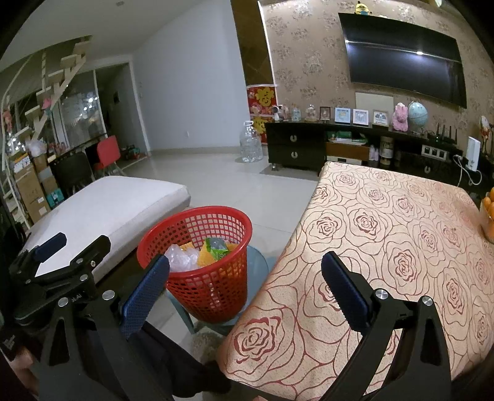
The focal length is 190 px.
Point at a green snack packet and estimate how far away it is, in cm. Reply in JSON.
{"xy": [215, 245], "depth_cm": 27.8}
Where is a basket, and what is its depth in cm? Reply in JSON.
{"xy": [211, 293], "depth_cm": 27.2}
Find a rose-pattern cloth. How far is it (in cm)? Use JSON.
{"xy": [301, 357], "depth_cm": 17.1}
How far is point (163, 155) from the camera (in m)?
3.075
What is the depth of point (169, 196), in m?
0.585
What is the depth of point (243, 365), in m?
0.171
